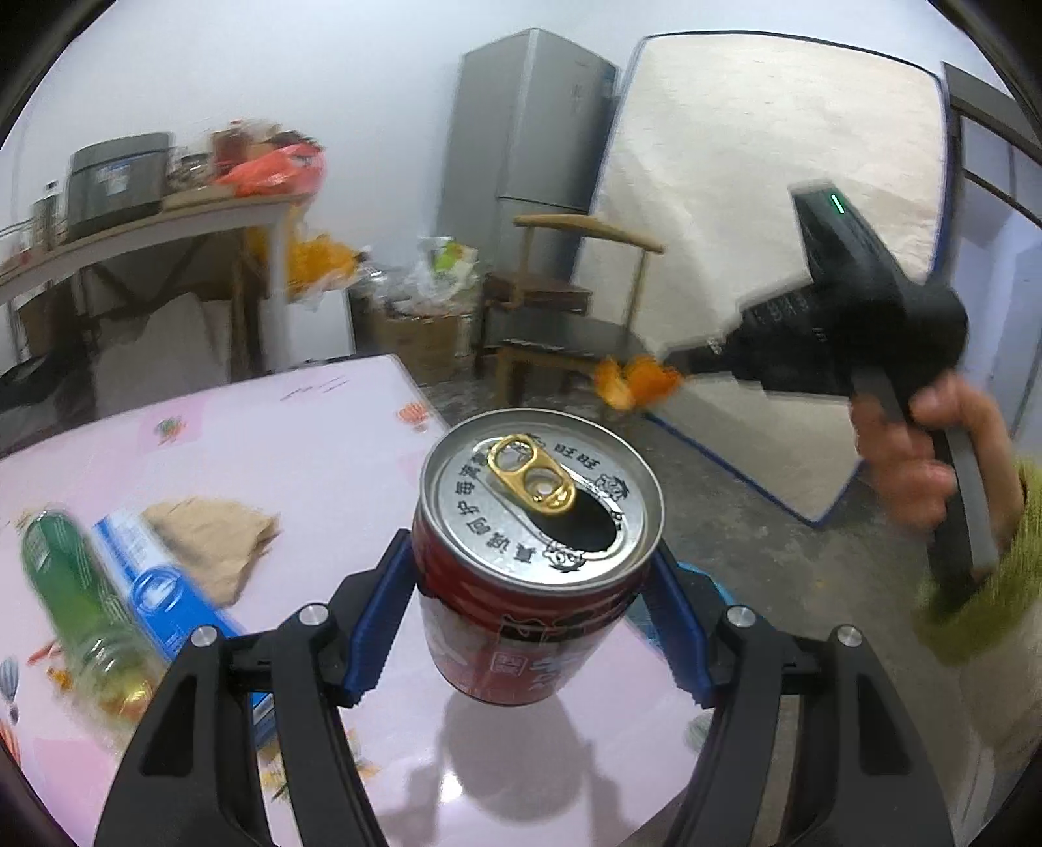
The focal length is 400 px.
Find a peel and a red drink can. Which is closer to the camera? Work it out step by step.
Peel: pixel (632, 385), depth ≈ 23.2 cm
Red drink can: pixel (531, 574), depth ≈ 8.1 cm
Compare the depths: 8.1 < 23.2
Closer: red drink can
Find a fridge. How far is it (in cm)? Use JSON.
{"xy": [521, 143], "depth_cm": 137.5}
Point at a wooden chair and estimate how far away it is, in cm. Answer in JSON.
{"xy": [564, 320], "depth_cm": 110.3}
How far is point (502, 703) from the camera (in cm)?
12.1
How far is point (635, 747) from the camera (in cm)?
16.3
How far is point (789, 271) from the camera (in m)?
1.051
